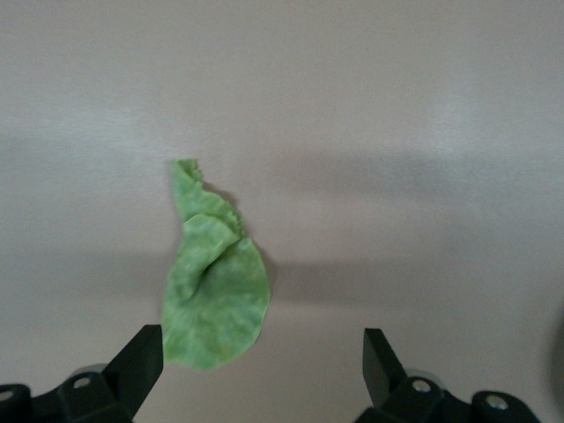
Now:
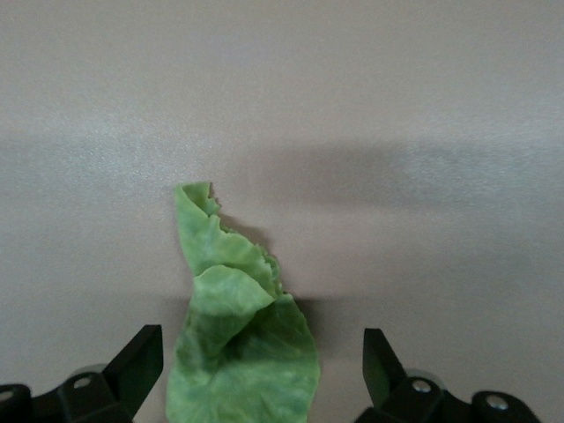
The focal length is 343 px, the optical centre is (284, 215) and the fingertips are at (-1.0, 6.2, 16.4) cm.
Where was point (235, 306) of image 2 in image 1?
[211, 242]
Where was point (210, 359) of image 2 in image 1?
[193, 280]
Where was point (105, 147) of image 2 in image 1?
[120, 132]
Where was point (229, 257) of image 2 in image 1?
[208, 209]
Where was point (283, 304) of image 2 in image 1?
[244, 243]
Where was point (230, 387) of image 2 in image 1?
[207, 301]
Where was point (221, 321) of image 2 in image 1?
[201, 253]
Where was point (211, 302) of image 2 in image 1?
[194, 240]
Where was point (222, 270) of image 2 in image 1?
[203, 218]
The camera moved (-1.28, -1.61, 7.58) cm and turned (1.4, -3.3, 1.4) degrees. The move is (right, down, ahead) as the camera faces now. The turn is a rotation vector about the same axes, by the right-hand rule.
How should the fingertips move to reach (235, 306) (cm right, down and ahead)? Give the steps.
In image 1: (211, 242)
Lens distortion: small
Without the rotation = (211, 242) rotated by (-1.4, 3.3, -1.4) degrees = (232, 252)
Parallax in y = 252 - 306 = -54 px
Pixels from centre = 252 - 215 = 37 px
Depth = (focal length × move down - pixels from centre × move ahead) / parallax = (343 × (-1.61) - 37 × 7.58) / (-54) = (-552.23 - 280.46) / (-54) = -832.69 / (-54) = 15.4 cm
Right of the camera = (x - centre x) × depth / focal length = (235 - 284) × 15.4 / 343 = -2.2 cm
Down from the camera = (y - centre y) × depth / focal length = (306 - 215) × 15.4 / 343 = 4.1 cm
Offset = (right, down, depth) - fingertips = (-2.2, 4.1, 15.4) - (-1.0, 6.2, 16.4) = (-1.2, -2.1, -1.0) cm
Would the fingertips close on that exact spot? no
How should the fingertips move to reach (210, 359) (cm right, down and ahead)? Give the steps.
In image 1: (193, 280)
Lens distortion: small
Without the rotation = (193, 280) rotated by (-1.4, 3.3, -1.4) degrees = (215, 290)
Parallax in y = 290 - 359 = -69 px
Pixels from centre = 290 - 215 = 75 px
Depth = (focal length × move down - pixels from centre × move ahead) / parallax = (343 × (-1.61) - 75 × 7.58) / (-69) = (-552.23 - 568.5) / (-69) = -1120.73 / (-69) = 16.2 cm
Right of the camera = (x - centre x) × depth / focal length = (210 - 284) × 16.2 / 343 = -3.5 cm
Down from the camera = (y - centre y) × depth / focal length = (359 - 215) × 16.2 / 343 = 6.8 cm
Offset = (right, down, depth) - fingertips = (-3.5, 6.8, 16.2) - (-1.0, 6.2, 16.4) = (-2.5, 0.6, -0.2) cm
Would the fingertips close on that exact spot? maybe
